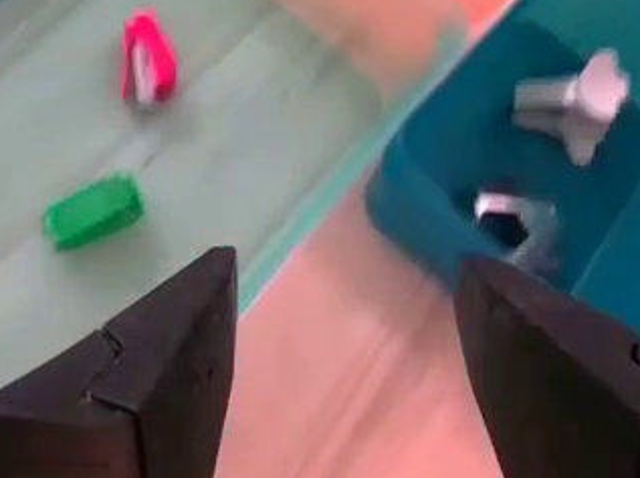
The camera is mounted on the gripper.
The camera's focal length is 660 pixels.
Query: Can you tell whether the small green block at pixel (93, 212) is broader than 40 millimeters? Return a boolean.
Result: False
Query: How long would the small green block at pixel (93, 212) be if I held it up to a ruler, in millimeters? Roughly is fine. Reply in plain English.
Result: Lengthwise, the small green block at pixel (93, 212) comes in at around 40 millimeters.
